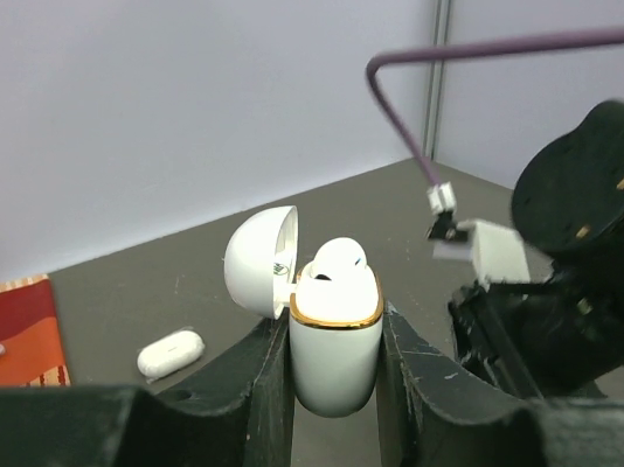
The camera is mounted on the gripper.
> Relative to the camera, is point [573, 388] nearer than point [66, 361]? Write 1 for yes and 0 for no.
1
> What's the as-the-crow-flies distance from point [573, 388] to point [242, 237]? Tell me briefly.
I'd say 213 mm.
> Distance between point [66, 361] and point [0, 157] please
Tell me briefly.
284 mm or so.
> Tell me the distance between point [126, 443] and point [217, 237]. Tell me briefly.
Estimated: 697 mm.
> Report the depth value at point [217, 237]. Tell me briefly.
720 mm.
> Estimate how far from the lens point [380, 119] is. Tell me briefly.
I'd say 960 mm.
